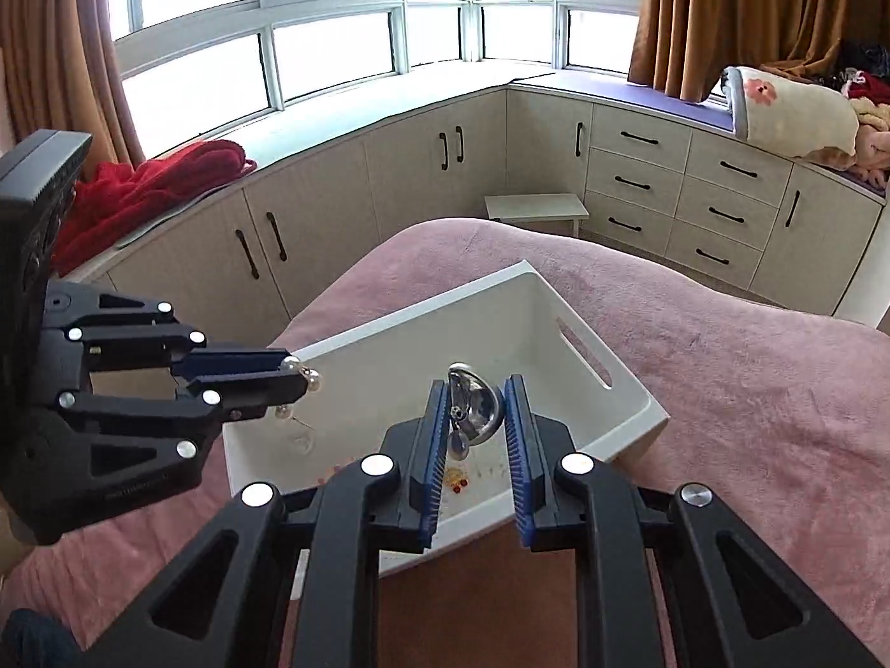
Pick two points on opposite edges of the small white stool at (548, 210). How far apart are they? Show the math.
Actual span ~ 38.1 cm
Opposite edges: (485, 197), (587, 218)
Span in pixels = sqrt((587 - 485)**2 + (218 - 197)**2) = 104 px
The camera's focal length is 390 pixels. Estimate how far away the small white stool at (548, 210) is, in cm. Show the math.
Depth = focal length * actual span / span in pixels = 390 * 38.1 / 104 = 142.9 cm
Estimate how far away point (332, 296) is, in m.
0.491
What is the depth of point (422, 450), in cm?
9.1
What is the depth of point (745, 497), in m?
0.244
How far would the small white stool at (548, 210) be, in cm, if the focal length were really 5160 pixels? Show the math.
Depth = focal length * actual span / span in pixels = 5160 * 38.1 / 104 = 1890.3 cm
